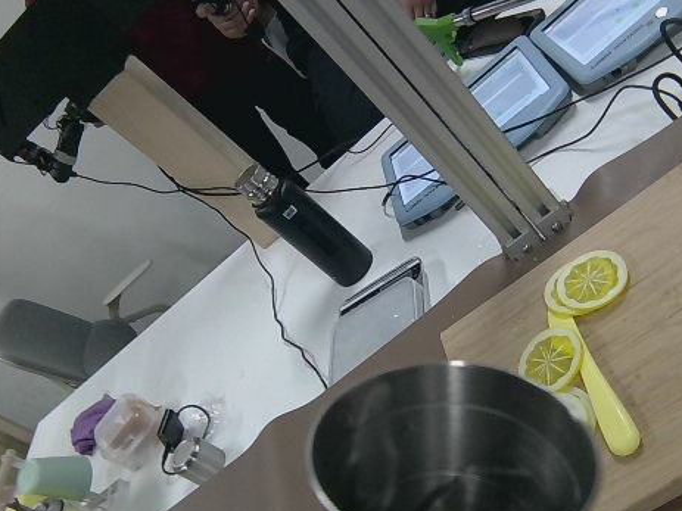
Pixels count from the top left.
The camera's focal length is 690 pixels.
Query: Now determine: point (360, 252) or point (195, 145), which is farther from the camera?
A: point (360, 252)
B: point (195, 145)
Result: B: point (195, 145)
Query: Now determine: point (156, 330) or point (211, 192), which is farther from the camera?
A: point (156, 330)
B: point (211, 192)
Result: A: point (156, 330)
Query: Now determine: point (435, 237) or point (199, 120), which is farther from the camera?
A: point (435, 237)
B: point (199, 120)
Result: B: point (199, 120)
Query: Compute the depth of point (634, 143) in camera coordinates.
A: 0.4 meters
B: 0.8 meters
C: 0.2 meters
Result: B: 0.8 meters
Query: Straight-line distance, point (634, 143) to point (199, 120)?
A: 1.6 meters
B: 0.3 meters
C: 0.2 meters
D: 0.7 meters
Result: D: 0.7 meters
